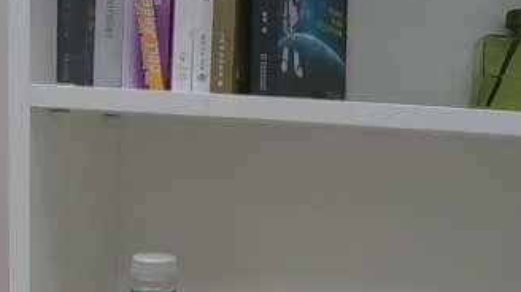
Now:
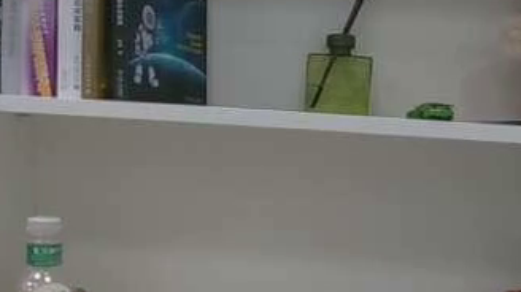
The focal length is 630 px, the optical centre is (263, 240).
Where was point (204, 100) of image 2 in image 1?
[343, 97]
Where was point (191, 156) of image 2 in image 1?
[319, 168]
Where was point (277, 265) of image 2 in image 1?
out of view
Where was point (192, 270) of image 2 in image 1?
out of view
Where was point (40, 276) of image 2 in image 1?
out of view
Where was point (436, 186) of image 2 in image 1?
out of view
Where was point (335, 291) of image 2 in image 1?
out of view
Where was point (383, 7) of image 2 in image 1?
out of view
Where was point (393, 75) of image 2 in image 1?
out of view
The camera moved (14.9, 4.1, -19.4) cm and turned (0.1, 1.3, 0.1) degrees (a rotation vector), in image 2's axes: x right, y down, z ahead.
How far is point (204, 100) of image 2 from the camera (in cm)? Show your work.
Same point in image 1: (343, 97)
Lens distortion: small
With the camera's turn undone = (343, 97) rotated by (-0.1, -1.3, -0.1) degrees = (328, 98)
Shift in x = 328 - 204 = 124 px
Pixels from centre = 328 - 263 = 65 px
Depth = (focal length * move right - pixels from centre * move ahead) / shift = (630 * 14.9 - 65 * (-19.4)) / 124 = (9387 - (-1261)) / 124 = 10648 / 124 = 85.9 cm
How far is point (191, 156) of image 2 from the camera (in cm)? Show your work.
Same point in image 1: (319, 168)
Lens distortion: small
With the camera's turn undone = (319, 168) rotated by (-0.1, -1.3, -0.1) degrees = (304, 169)
Shift in x = 304 - 191 = 113 px
Pixels from centre = 304 - 263 = 41 px
Depth = (focal length * move right - pixels from centre * move ahead) / shift = (630 * 14.9 - 41 * (-19.4)) / 113 = (9387 - (-795.4)) / 113 = 10182.4 / 113 = 90.1 cm
